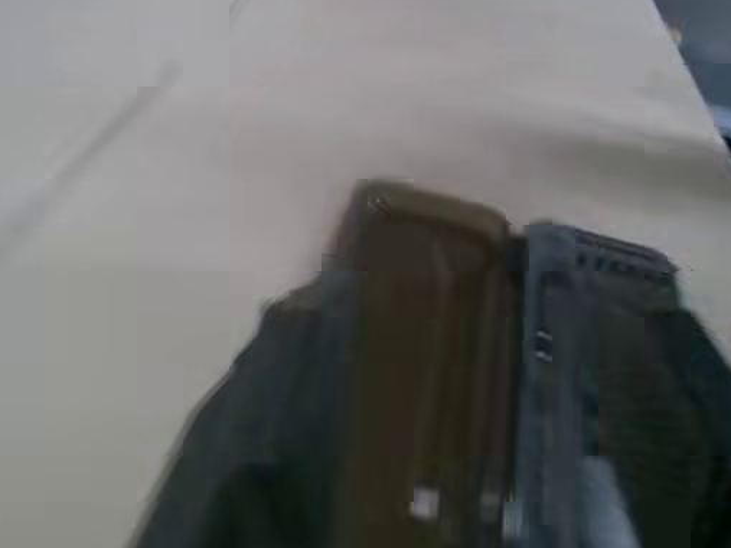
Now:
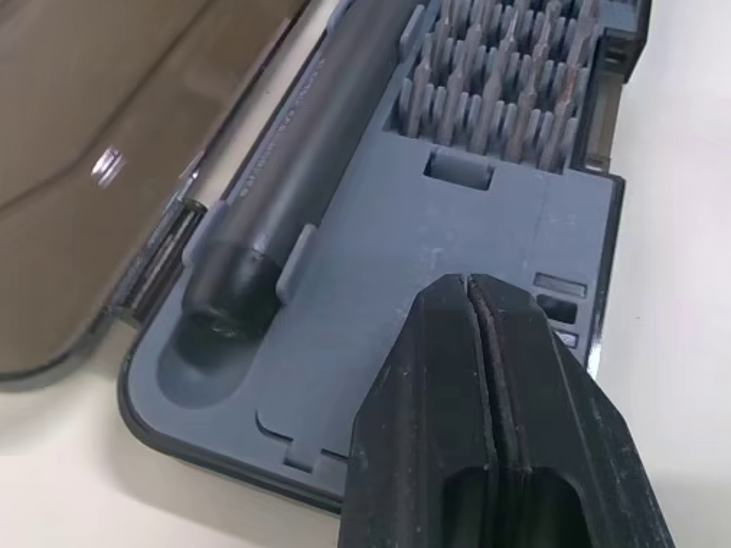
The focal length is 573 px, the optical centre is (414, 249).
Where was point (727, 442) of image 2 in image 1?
out of view
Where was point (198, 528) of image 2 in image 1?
out of view
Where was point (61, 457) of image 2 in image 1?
out of view
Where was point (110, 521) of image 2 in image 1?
out of view
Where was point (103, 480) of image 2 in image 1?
out of view
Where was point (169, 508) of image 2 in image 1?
out of view
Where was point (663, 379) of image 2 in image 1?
out of view
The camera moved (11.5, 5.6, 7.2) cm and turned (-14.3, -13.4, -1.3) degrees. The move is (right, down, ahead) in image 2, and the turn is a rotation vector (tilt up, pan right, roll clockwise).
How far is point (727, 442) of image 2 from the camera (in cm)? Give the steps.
Same point in image 1: out of view, so can't triangulate
Depth by eye ~ 10.4 cm
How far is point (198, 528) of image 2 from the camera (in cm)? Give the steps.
Same point in image 1: out of view, so can't triangulate
Depth by eye ~ 9.5 cm
